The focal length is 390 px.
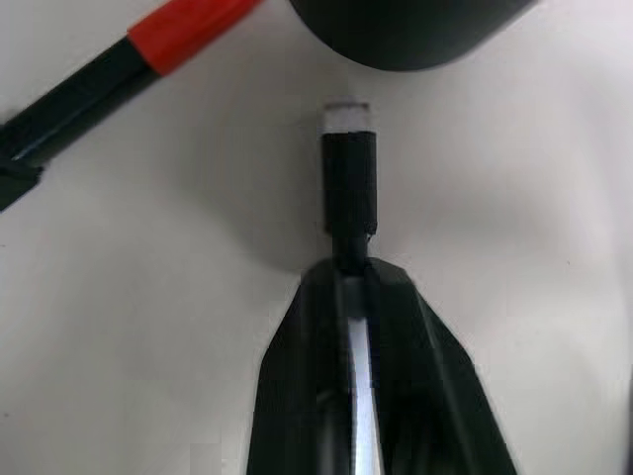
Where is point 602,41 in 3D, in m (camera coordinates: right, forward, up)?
(0.075, 0.102, 0.052)

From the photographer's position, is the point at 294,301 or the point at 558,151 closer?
the point at 294,301

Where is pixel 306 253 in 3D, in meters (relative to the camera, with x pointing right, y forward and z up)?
(-0.003, 0.099, -0.004)

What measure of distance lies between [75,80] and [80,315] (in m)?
0.056

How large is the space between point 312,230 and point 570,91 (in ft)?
0.255

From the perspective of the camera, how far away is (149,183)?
0.309ft

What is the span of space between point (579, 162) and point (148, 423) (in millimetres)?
134

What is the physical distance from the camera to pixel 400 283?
79 millimetres

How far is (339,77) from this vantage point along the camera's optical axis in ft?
0.317

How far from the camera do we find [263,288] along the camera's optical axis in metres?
0.099

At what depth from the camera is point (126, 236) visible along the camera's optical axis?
0.096m

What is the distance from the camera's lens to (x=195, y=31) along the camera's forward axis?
0.090 metres

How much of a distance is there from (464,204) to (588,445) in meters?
0.083

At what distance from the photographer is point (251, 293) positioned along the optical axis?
9.9 centimetres

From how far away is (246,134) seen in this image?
96 mm

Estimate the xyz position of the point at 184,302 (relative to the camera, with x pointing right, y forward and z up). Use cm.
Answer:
(-3.4, 9.9, -1.6)

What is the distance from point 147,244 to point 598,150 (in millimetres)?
121

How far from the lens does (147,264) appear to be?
97mm

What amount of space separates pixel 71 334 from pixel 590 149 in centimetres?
14.5

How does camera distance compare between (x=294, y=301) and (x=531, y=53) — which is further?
(x=531, y=53)
